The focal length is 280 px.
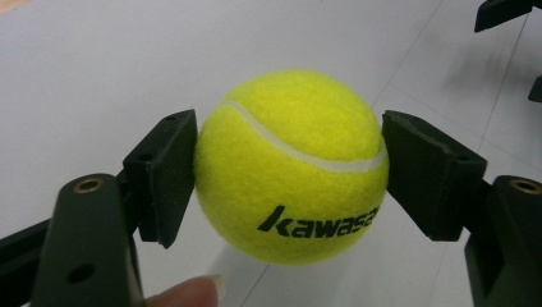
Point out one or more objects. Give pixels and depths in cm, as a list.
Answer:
- tennis ball (290, 168): 6.4 cm

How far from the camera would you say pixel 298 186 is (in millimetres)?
64

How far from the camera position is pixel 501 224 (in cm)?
6.1

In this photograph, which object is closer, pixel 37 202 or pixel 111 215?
pixel 111 215

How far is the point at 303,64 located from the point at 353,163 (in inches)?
7.97

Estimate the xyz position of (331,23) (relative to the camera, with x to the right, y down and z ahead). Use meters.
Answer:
(0.063, -0.134, 0.286)

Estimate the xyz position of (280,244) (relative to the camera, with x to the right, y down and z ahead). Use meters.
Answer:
(0.002, 0.023, 0.070)

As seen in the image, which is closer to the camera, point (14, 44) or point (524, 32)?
point (14, 44)

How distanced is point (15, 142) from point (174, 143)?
0.175 metres

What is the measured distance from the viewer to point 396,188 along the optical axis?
96 mm

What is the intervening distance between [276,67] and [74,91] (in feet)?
0.529

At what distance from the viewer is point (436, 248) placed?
0.188 meters

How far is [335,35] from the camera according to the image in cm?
27.8

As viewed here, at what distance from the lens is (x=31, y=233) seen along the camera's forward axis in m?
0.065

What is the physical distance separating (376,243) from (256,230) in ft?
0.464

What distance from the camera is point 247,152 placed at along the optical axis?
6.8cm

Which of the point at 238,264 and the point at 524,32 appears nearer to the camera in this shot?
the point at 238,264

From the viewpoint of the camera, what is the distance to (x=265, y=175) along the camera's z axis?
0.066 m
